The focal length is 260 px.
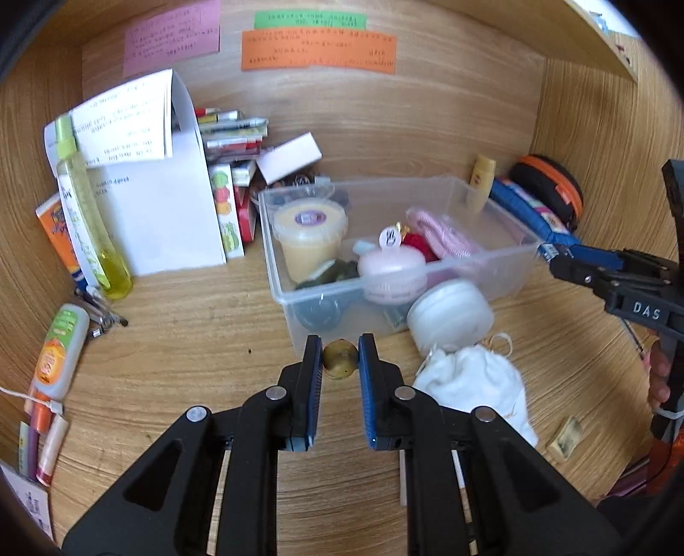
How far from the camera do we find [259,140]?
8.76 inches

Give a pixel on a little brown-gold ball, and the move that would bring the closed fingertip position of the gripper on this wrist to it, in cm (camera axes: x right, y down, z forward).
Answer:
[339,358], offset (-0.1, 0.1, -1.8)

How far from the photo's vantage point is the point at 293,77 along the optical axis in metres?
0.265

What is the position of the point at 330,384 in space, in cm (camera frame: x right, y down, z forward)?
(-0.8, 7.9, 18.1)

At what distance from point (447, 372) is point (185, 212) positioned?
0.270 m

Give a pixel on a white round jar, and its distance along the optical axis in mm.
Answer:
[449, 314], 166 mm

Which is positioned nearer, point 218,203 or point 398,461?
point 398,461

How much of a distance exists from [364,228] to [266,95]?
0.732 feet

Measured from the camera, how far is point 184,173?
0.203 m

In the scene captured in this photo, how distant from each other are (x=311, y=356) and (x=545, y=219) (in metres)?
0.384

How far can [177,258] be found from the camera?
0.260 m

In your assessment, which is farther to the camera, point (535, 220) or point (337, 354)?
point (535, 220)

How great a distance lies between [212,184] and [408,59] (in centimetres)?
31.2

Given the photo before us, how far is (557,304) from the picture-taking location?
24.9cm

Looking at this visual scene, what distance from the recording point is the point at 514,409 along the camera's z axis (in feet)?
0.436

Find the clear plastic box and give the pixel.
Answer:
[491, 261]

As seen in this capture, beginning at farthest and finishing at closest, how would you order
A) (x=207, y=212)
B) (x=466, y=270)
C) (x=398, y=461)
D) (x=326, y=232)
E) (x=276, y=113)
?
(x=276, y=113), (x=207, y=212), (x=326, y=232), (x=466, y=270), (x=398, y=461)

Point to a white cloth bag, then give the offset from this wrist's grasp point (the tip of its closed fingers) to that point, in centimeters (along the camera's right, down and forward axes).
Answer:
(475, 385), offset (7.6, 2.7, -0.4)

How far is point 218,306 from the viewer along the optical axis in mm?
231

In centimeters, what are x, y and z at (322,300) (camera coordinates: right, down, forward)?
(-1.2, 1.4, 15.6)

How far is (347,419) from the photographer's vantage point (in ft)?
0.525
